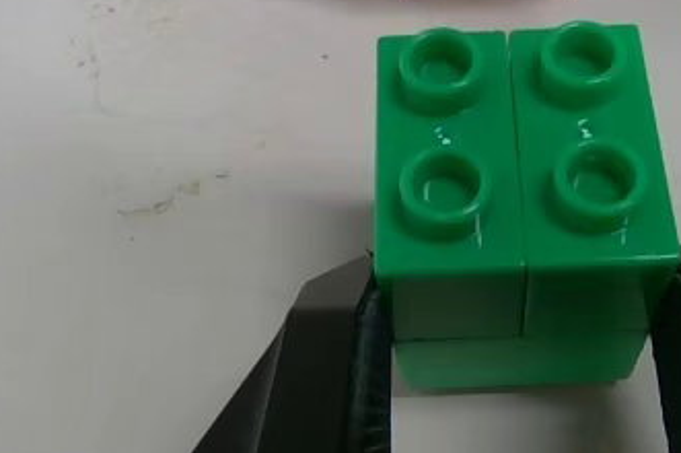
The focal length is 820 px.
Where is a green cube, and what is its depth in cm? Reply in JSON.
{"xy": [449, 231], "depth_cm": 8.6}
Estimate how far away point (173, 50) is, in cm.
14.8
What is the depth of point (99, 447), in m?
0.12
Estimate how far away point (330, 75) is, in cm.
14.3
